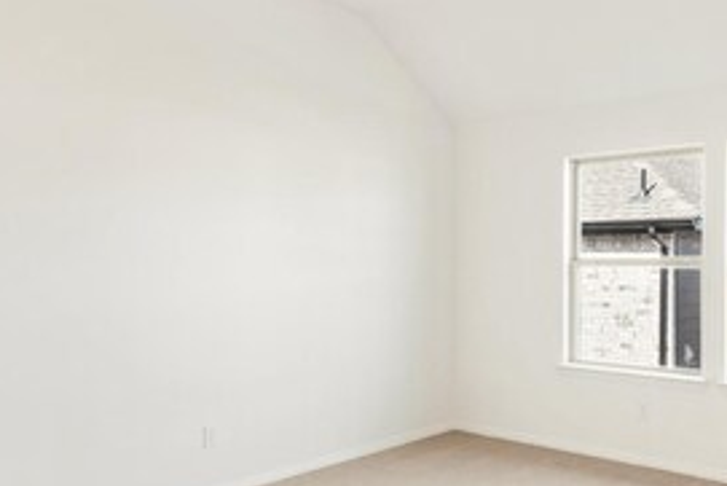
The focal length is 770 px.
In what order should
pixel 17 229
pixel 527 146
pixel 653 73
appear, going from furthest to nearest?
pixel 527 146, pixel 653 73, pixel 17 229

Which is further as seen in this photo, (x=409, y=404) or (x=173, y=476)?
(x=409, y=404)

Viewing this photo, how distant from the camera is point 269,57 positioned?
4.98m

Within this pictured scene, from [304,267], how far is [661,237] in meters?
2.45

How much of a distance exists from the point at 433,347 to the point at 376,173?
144 centimetres

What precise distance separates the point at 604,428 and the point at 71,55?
3.95 m

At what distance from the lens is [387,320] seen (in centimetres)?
567

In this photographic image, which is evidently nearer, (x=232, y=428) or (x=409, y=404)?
(x=232, y=428)

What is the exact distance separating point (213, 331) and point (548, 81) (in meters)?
2.77

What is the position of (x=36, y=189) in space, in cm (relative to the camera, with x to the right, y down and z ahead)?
(-153, -25, 404)

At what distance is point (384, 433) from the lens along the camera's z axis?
5621 millimetres

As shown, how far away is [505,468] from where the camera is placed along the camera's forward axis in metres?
4.99

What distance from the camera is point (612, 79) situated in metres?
4.95

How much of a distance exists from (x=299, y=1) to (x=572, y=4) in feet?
5.77

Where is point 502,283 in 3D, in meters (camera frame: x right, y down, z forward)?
(1.11, 0.31, 5.85)

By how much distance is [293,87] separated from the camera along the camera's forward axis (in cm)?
512

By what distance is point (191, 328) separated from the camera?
4595mm

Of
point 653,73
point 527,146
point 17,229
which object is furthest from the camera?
point 527,146

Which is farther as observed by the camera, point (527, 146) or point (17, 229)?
point (527, 146)

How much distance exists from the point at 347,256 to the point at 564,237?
5.19 ft

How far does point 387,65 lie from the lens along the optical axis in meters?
5.73

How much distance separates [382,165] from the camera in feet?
18.6

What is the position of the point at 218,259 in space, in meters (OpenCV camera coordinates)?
(-0.81, 0.10, 4.72)
